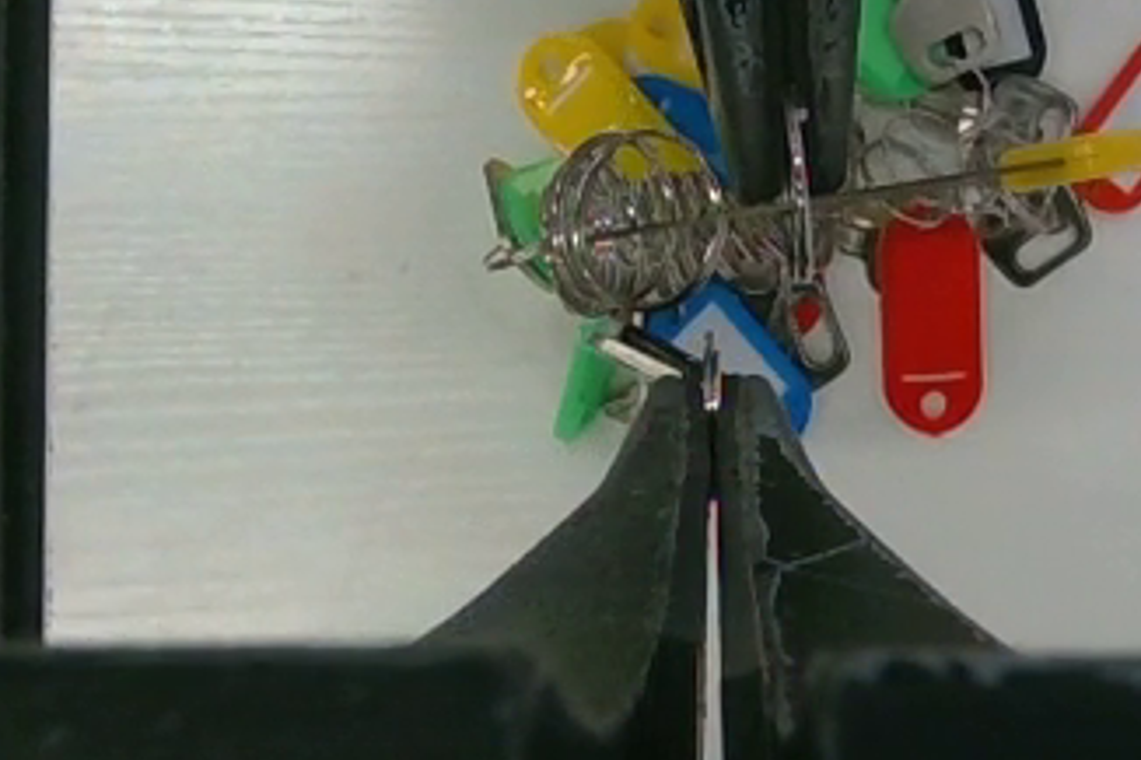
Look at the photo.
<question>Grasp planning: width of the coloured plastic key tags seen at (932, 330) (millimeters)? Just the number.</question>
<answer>22</answer>
